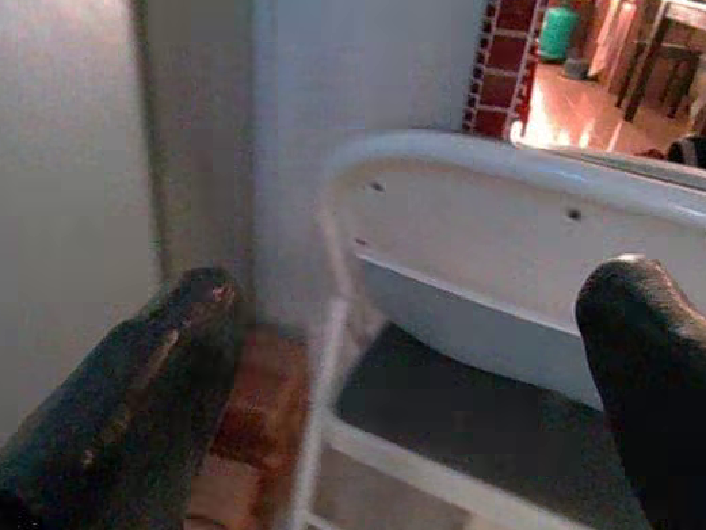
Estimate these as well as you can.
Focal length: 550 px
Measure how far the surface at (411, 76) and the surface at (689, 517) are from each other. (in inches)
Approx. 33.2 in

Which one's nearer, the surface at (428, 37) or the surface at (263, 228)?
The surface at (428, 37)

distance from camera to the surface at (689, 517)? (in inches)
Approx. 2.7 in

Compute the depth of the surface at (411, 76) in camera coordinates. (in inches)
Approx. 33.4 in

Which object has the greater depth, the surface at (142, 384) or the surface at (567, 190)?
The surface at (567, 190)

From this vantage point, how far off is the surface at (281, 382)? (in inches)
Approx. 39.6 in

